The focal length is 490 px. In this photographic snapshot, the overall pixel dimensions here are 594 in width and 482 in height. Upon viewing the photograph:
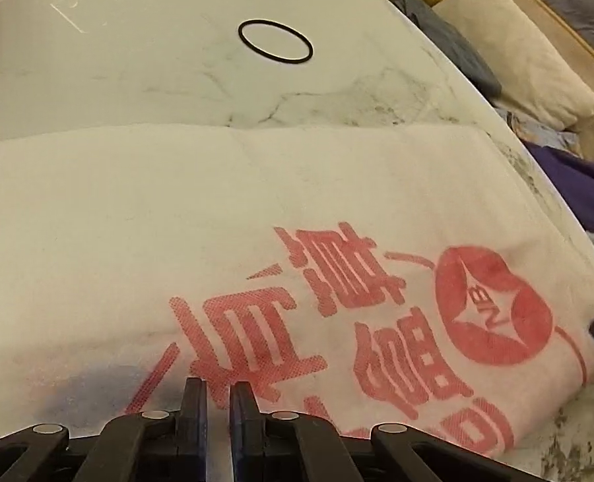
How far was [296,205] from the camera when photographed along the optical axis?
0.222 m

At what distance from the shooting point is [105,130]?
211mm

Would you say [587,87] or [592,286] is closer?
[592,286]

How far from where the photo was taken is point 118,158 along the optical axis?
0.202 m

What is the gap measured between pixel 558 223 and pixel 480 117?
106 mm

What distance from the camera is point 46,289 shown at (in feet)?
0.497

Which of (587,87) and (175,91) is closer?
(175,91)

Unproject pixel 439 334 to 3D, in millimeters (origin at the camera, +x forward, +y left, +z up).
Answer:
(210, -64, -40)

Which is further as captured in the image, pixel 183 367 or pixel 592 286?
pixel 592 286

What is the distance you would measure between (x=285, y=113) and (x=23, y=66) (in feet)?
0.490

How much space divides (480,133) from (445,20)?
3.525 ft

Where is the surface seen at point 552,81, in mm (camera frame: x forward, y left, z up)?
(1049, -635, 392)

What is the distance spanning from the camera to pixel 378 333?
0.196 metres

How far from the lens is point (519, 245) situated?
275mm

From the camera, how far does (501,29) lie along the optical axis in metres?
1.126

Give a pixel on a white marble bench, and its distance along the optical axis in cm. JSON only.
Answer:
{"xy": [98, 17], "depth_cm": 27.5}

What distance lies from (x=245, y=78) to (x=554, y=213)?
0.241 metres

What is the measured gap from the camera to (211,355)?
161mm

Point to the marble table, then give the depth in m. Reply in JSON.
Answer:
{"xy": [151, 37], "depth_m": 0.279}
